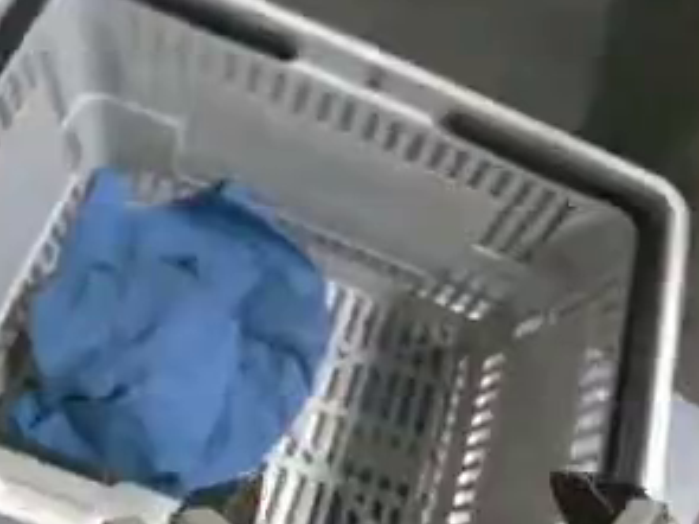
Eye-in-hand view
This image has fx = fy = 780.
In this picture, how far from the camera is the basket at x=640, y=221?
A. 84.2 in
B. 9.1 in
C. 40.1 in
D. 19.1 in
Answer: D
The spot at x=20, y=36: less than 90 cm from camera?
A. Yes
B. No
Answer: A
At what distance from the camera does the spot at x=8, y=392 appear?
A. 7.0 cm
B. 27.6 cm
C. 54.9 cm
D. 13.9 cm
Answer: C
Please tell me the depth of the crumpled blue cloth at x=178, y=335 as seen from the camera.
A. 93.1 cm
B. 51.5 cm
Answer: B
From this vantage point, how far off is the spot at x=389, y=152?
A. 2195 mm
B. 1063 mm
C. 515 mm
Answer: C
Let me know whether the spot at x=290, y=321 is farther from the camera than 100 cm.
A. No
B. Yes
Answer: A
